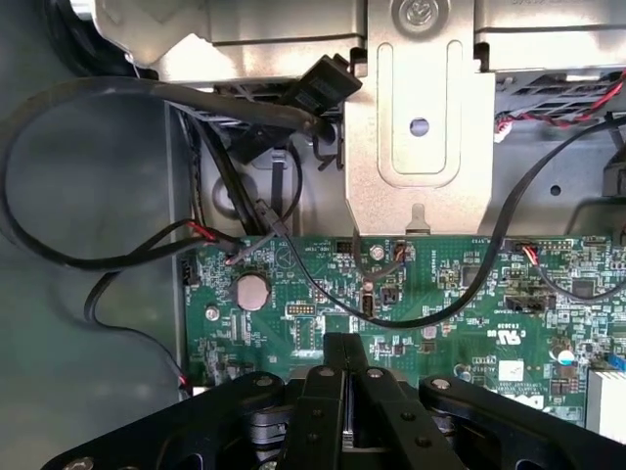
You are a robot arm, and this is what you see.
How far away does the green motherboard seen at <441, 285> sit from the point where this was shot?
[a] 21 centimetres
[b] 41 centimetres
a
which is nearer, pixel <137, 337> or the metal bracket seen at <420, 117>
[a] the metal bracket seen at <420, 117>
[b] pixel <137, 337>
a
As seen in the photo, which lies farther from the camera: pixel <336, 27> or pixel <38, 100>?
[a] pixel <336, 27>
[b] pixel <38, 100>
a
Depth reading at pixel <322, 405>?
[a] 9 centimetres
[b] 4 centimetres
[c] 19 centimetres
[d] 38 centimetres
a
